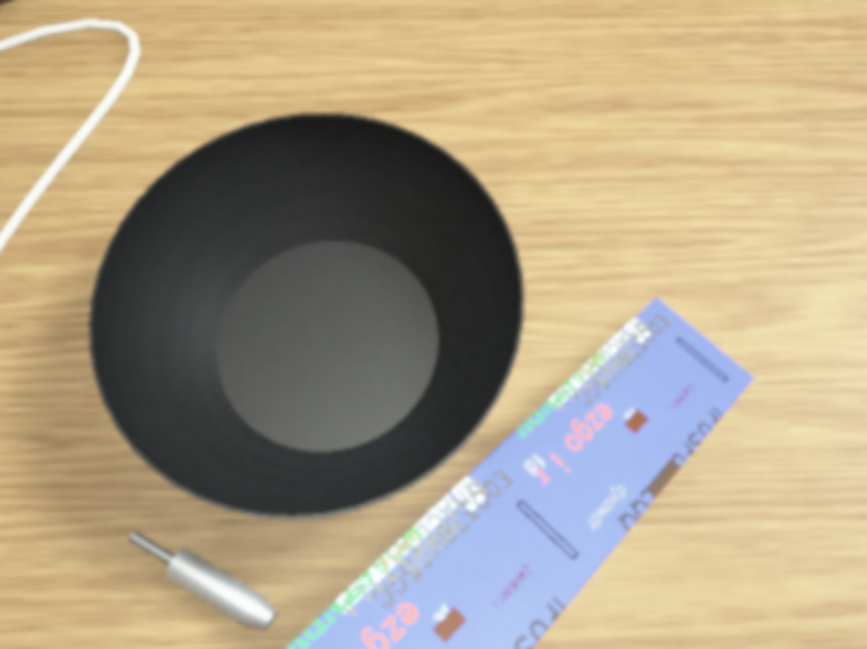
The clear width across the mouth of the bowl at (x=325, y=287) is 5.3 inches.
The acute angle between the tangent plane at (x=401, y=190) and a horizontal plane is 55°.
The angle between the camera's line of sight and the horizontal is 70°.
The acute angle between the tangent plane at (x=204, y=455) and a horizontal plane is 54°.
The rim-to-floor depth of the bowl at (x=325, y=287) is 1.7 inches.
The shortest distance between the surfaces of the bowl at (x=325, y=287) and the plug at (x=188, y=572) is 1.1 inches.
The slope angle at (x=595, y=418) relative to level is 23°.
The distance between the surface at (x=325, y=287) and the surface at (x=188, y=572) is 4.2 inches.
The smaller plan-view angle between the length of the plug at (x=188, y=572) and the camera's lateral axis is 30°.
